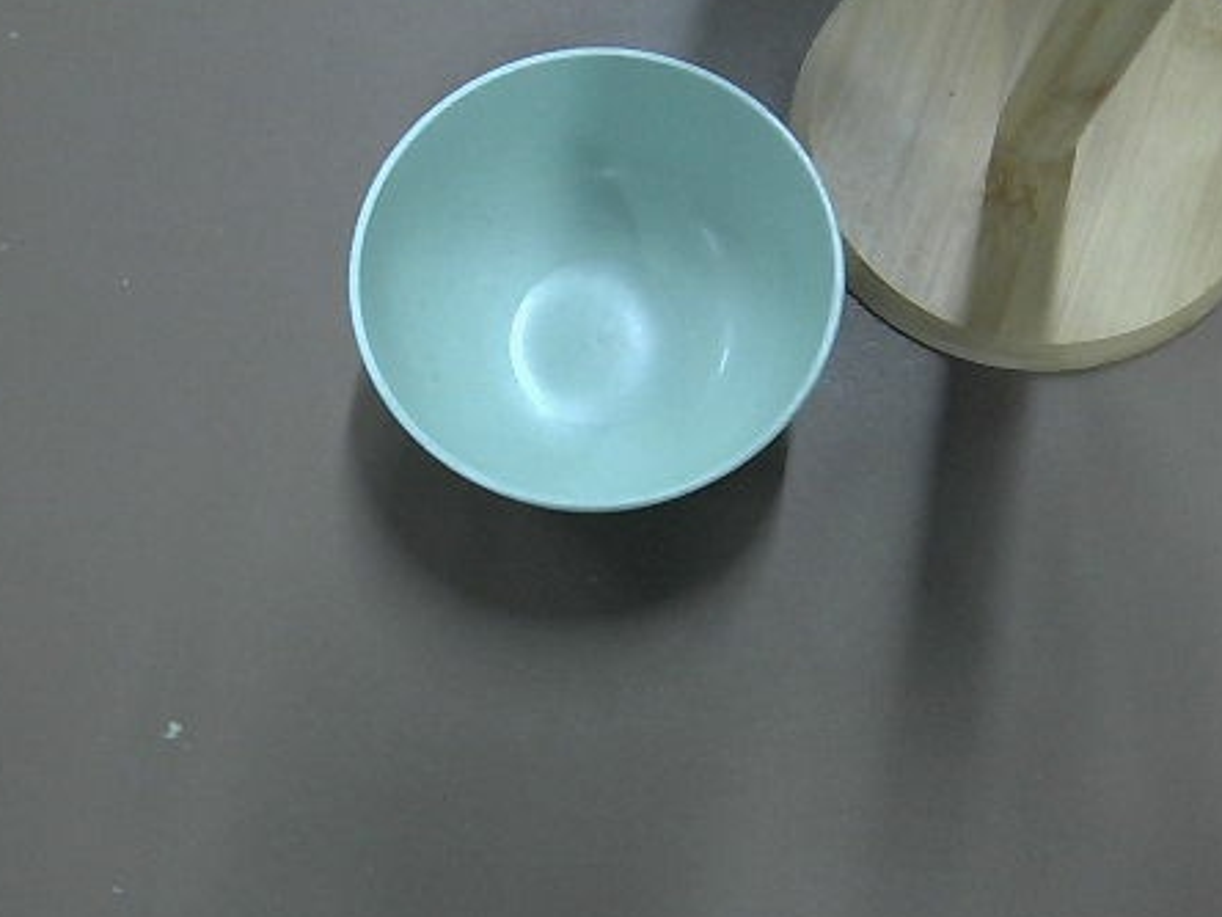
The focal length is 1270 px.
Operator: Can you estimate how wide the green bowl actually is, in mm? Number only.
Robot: 133
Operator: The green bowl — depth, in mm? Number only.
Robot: 393
